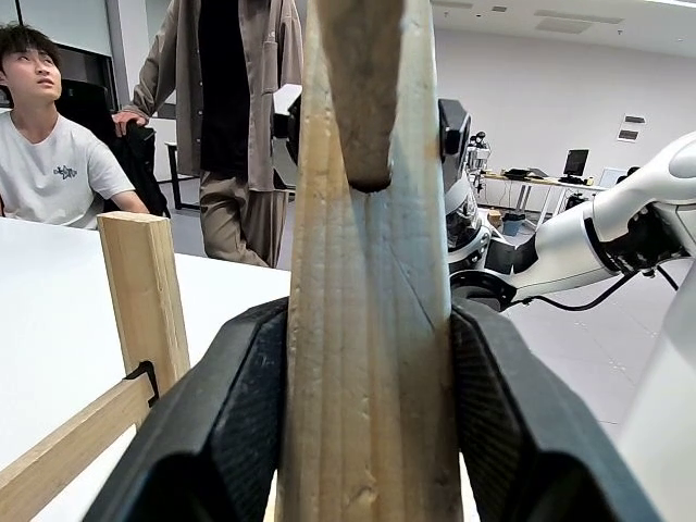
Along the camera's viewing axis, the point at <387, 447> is 2.9 in out.
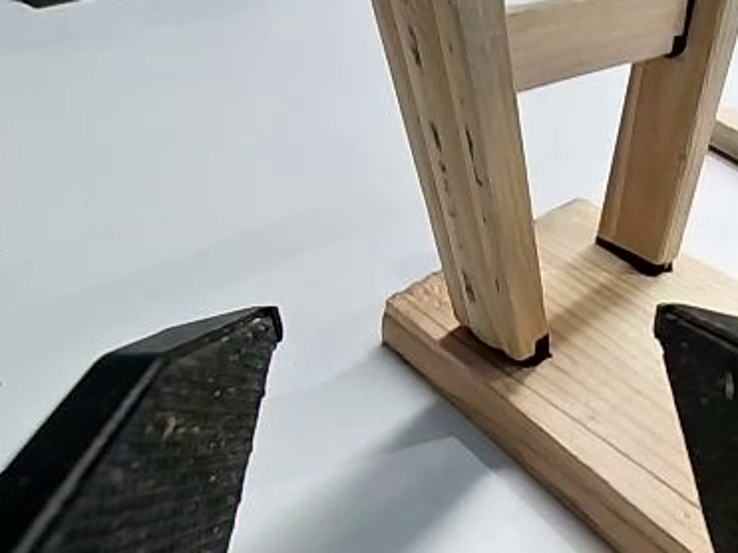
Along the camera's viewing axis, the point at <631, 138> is 9.5 in out.
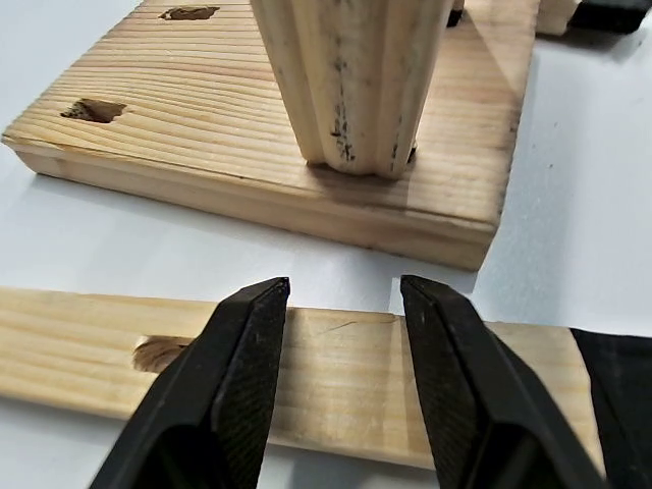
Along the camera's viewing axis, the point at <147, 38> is 7.0 in out.
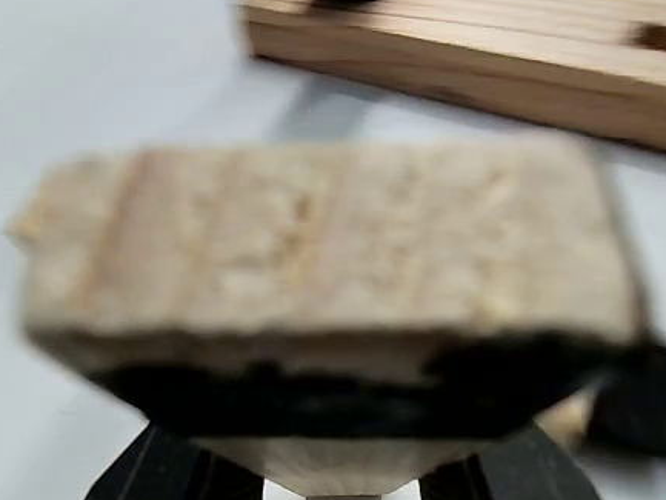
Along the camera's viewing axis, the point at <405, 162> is 1.4 in out.
